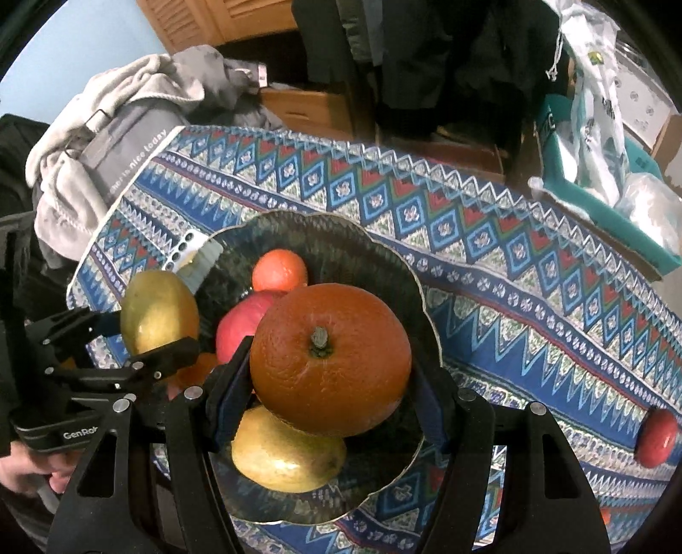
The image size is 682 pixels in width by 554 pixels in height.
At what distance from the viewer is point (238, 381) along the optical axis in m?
0.083

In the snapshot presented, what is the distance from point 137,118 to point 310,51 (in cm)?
35.6

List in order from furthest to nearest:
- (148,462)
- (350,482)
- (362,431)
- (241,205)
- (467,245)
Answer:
(241,205)
(467,245)
(350,482)
(362,431)
(148,462)

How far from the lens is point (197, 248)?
10.95 inches

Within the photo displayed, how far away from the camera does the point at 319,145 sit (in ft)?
0.887

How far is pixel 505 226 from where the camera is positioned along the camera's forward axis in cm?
19.0

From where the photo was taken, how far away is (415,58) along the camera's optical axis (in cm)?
27.4

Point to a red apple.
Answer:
[655, 437]

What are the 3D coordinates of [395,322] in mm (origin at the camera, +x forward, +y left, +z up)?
(92, -24, -17)

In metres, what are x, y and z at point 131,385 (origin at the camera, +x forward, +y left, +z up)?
(0.097, 0.101, -0.056)

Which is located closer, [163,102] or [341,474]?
[341,474]

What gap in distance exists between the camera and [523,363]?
5.85 inches

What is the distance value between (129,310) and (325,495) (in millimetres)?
194

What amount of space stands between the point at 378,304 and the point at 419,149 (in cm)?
64.8

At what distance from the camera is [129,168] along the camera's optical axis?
14.24 inches

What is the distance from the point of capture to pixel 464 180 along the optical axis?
218mm

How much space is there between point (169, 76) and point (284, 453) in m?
0.627

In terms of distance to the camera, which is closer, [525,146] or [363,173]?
[363,173]
